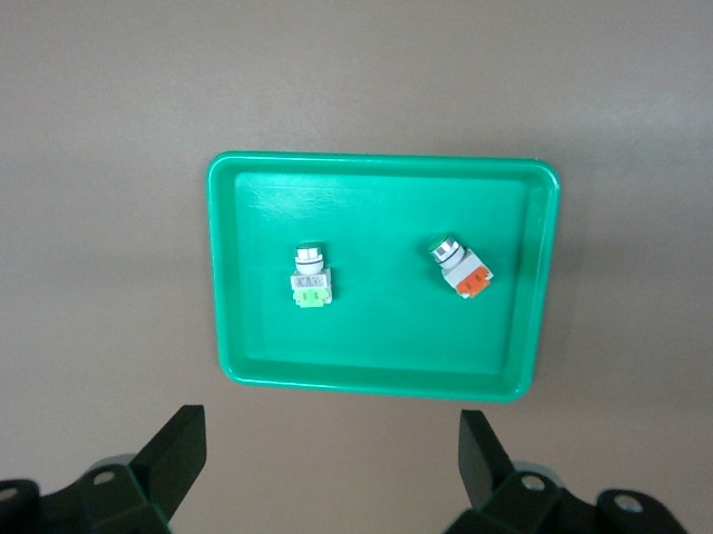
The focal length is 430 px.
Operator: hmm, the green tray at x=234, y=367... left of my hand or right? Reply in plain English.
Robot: Left!
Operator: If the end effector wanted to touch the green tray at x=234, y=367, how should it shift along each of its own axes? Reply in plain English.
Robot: You'd move 0.130 m to the left, 0.073 m down and 0.312 m forward.
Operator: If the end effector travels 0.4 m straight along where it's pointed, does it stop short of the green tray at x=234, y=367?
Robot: No.
